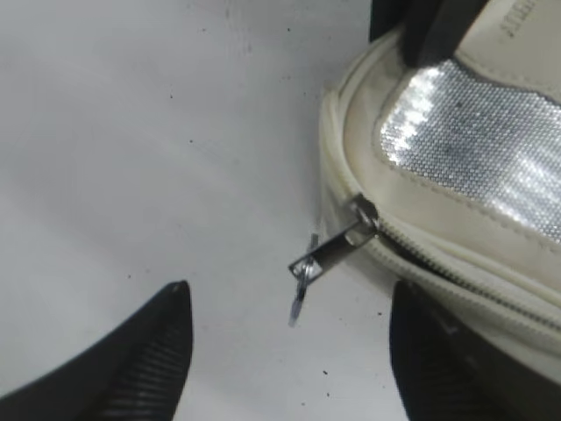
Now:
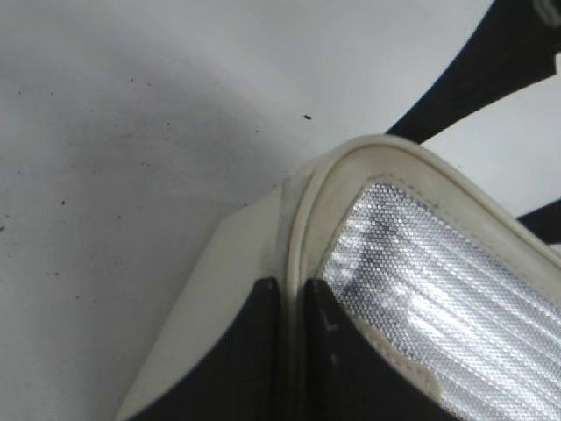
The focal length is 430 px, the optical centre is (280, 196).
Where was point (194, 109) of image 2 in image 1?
out of view
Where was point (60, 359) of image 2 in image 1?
[299, 149]
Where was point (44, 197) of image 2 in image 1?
[281, 31]
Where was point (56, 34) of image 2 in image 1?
out of view
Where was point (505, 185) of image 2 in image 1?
out of view
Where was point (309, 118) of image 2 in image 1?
out of view
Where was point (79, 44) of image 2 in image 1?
out of view
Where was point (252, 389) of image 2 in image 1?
on the gripper
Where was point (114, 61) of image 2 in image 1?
out of view
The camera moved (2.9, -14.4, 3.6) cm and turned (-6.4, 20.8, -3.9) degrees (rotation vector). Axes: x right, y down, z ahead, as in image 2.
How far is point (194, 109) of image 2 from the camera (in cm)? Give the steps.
In image 1: out of view, so can't triangulate
Estimated depth ≈ 24.6 cm
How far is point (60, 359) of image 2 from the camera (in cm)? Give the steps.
In image 1: (299, 149)
Lens distortion: small
Without the rotation = (299, 149) rotated by (6.4, -20.8, 3.9) degrees = (142, 91)
Disparity in y = 91 − 359 = -268 px
Pixels from centre = 91 − 196 = -105 px
Depth = (focal length × move down − pixels from centre × move ahead) / disparity = (430 × (-14.4) − (-105) × 3.6) / (-268) = (-6192 − (-378)) / (-268) = -5814 / (-268) = 21.7 cm
